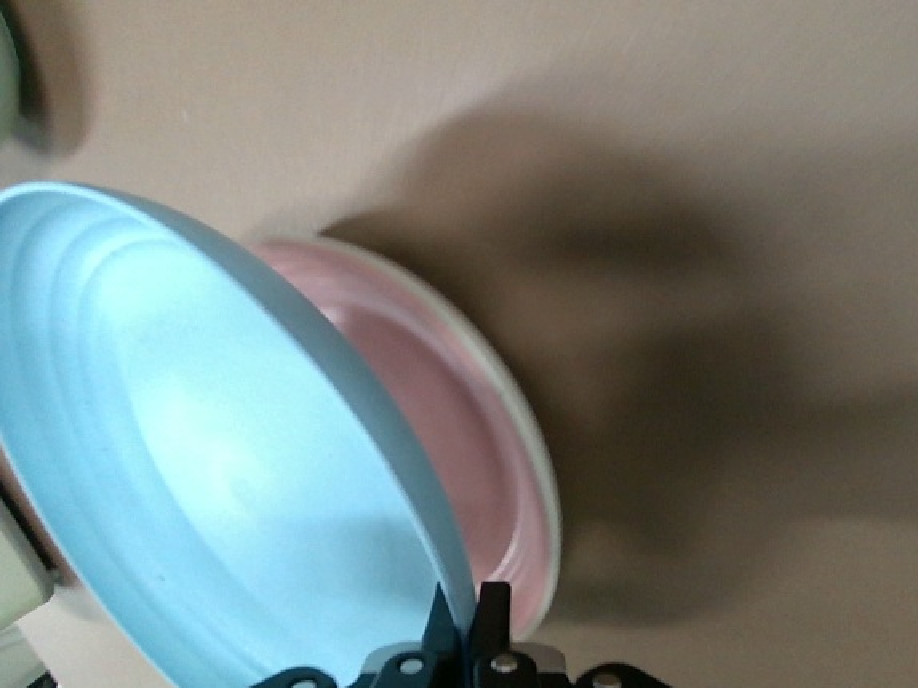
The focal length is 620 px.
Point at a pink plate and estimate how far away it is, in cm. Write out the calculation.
Position in the image: (459, 399)
Edges: (332, 240), (557, 574)
Apparent span = sqrt((557 - 332)^2 + (574 - 240)^2) = 403 px
Physical span ≈ 14.7 cm
Depth = focal length * physical span / apparent span = 620 * 14.7 / 403 = 22.6 cm
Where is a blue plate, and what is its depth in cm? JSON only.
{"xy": [218, 464], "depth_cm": 20.8}
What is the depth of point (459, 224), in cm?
21.5
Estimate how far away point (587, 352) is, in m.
0.210
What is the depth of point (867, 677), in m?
0.205
